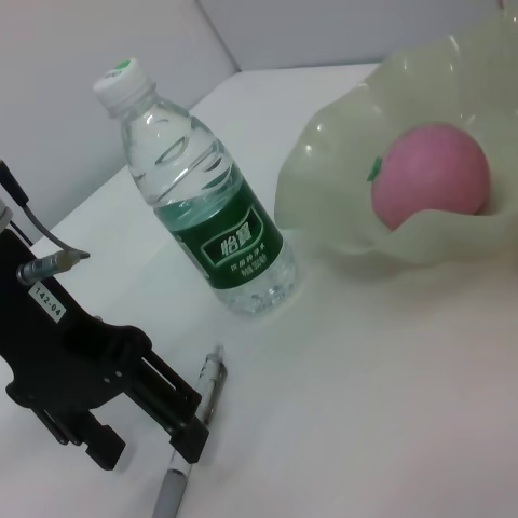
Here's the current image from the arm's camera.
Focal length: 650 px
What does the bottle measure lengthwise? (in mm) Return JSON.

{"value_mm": 178}

